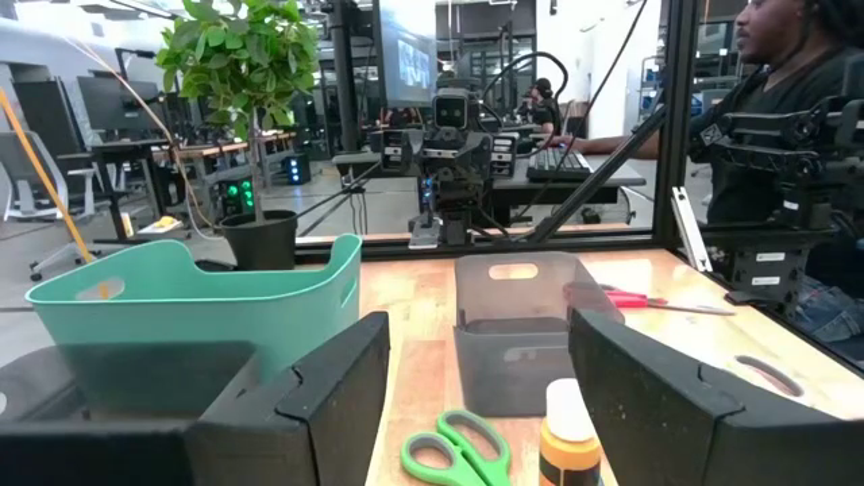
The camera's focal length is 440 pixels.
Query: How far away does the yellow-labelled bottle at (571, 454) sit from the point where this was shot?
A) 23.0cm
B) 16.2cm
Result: A
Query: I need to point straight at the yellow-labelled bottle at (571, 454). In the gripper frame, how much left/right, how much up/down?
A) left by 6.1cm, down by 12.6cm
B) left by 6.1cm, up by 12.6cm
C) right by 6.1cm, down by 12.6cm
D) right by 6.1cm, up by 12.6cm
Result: C
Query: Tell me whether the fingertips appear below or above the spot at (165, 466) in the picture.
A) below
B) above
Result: B
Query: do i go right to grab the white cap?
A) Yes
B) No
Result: A
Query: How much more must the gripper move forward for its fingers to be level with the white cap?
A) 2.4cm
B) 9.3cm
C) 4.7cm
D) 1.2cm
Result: B
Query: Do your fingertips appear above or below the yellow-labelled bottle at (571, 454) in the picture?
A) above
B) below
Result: A
